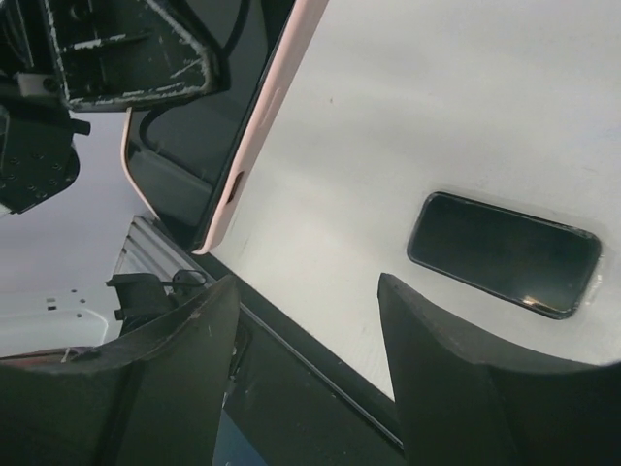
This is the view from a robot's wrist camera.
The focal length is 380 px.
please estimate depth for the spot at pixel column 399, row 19 17.7 inches
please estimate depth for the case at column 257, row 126 5.3 inches
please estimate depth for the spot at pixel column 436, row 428 3.2 inches
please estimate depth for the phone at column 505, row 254 13.0 inches
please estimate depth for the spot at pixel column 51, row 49 6.4 inches
